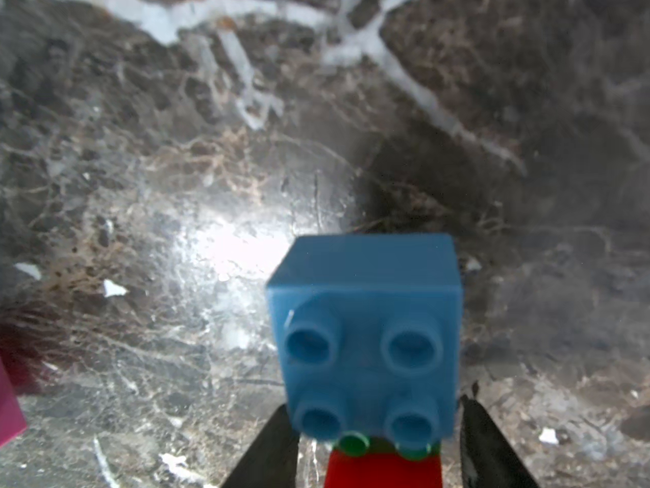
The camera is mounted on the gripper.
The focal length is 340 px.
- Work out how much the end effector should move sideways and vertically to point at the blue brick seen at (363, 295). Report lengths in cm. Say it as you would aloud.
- Left: zero centimetres, then up: five centimetres.
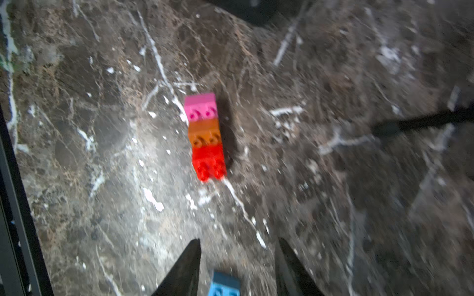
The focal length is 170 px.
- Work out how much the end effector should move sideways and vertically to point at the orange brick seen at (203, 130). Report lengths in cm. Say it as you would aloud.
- Left: three centimetres, then up: three centimetres.
